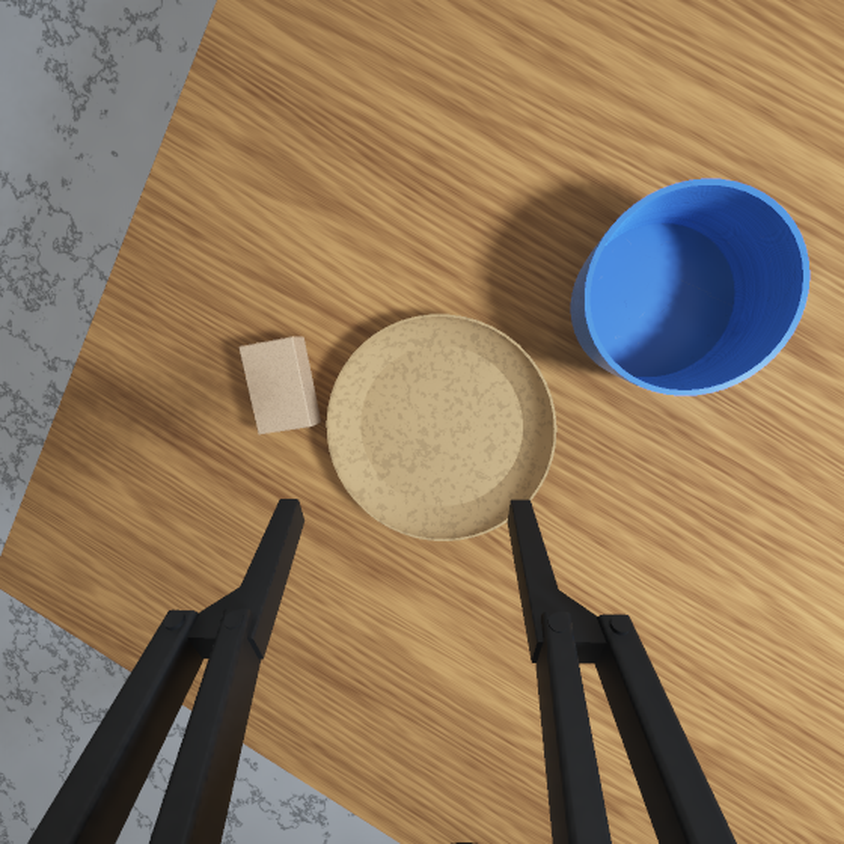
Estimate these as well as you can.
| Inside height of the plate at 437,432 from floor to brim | 0.6 inches |
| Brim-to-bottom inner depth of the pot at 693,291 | 2.0 inches |
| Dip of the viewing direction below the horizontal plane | 78 deg |
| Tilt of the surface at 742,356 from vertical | 4 deg |
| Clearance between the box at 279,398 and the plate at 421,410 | 0.4 inches |
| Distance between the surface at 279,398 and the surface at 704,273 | 11.0 inches |
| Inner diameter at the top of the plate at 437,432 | 5.9 inches |
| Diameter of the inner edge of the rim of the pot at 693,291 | 3.9 inches |
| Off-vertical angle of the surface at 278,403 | 90 deg |
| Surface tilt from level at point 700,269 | 0 deg |
